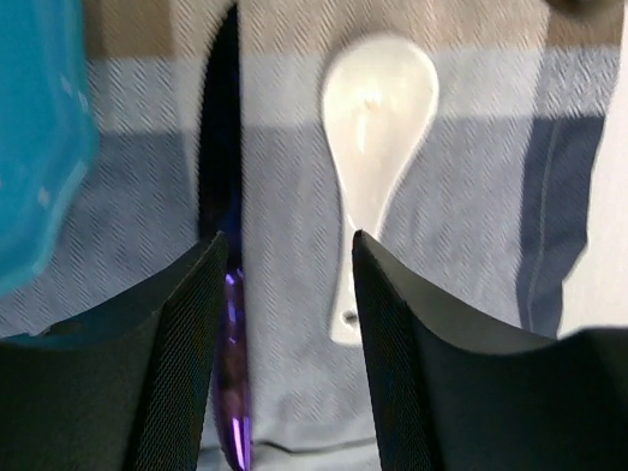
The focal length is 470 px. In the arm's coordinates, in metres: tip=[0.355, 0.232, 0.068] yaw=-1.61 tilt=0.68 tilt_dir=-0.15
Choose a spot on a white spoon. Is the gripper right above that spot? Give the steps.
White spoon: at (381, 85)
Where the gripper would land: (282, 198)
Gap right in the image ≈ 0.039 m
Gap up in the image ≈ 0.047 m
Image right, in the arm's axes = (cos(yaw), sin(yaw)) = (cos(-1.61), sin(-1.61)) = (-0.039, -0.999)
Image up, in the arm's axes = (-sin(yaw), cos(yaw)) = (0.999, -0.039)
Move = gap right × image right + gap up × image up = 0.039 × (-0.039, -0.999) + 0.047 × (0.999, -0.039) = (0.045, -0.041) m
Target = tip + move = (0.355, 0.232) + (0.045, -0.041) = (0.400, 0.191) m
Distance to move = √(0.045² + (-0.041)²) = 0.061 m
Lined up (within 0.02 m)? 0.061 ≥ 0.02, so no
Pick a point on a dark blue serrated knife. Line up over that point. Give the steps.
Dark blue serrated knife: at (219, 131)
Where the gripper would land: (282, 198)
Gap right in the image ≈ -0.025 m
Gap up in the image ≈ 0.029 m
Image right, in the arm's axes = (cos(yaw), sin(yaw)) = (cos(-1.61), sin(-1.61)) = (-0.039, -0.999)
Image up, in the arm's axes = (-sin(yaw), cos(yaw)) = (0.999, -0.039)
Move = gap right × image right + gap up × image up = -0.025 × (-0.039, -0.999) + 0.029 × (0.999, -0.039) = (0.030, 0.024) m
Target = tip + move = (0.355, 0.232) + (0.030, 0.024) = (0.385, 0.256) m
Distance to move = √(0.030² + 0.024²) = 0.038 m
Already lined up (within 0.02 m)? 0.038 ≥ 0.02, so no
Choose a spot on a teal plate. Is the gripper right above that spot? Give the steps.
Teal plate: at (3, 133)
Where the gripper would land: (282, 198)
Gap right in the image ≈ -0.108 m
Gap up in the image ≈ 0.031 m
Image right, in the arm's axes = (cos(yaw), sin(yaw)) = (cos(-1.61), sin(-1.61)) = (-0.039, -0.999)
Image up, in the arm's axes = (-sin(yaw), cos(yaw)) = (0.999, -0.039)
Move = gap right × image right + gap up × image up = -0.108 × (-0.039, -0.999) + 0.031 × (0.999, -0.039) = (0.035, 0.107) m
Target = tip + move = (0.355, 0.232) + (0.035, 0.107) = (0.390, 0.339) m
Distance to move = √(0.035² + 0.107²) = 0.113 m
Lined up (within 0.02 m)? 0.113 ≥ 0.02, so no
